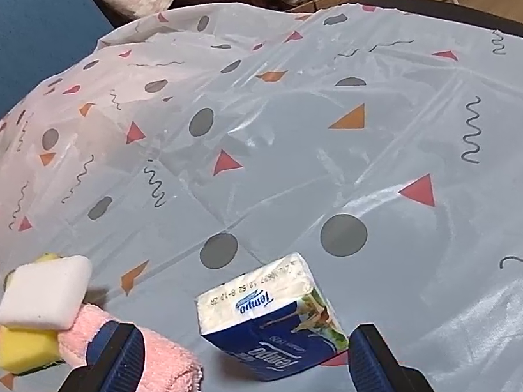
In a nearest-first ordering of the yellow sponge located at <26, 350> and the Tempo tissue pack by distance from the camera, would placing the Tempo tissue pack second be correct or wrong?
wrong

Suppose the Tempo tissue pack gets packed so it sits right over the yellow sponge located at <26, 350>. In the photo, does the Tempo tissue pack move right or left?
left

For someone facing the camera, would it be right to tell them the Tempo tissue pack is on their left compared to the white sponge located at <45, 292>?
yes

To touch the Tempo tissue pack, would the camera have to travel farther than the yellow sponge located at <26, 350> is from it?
no

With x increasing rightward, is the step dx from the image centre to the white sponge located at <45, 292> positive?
no

